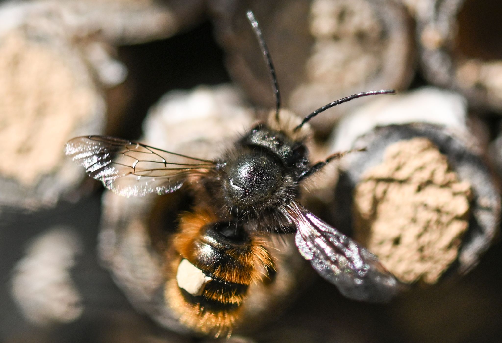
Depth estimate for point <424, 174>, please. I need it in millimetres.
33 mm from the camera.
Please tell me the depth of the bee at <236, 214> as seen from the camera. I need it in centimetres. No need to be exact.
Estimated at 3 cm.
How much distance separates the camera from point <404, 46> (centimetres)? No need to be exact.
4 cm or so.
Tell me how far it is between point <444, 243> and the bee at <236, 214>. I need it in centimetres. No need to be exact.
I get 1 cm.
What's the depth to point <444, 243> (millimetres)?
Depth: 34 mm.
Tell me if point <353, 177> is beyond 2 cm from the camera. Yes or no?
Yes.
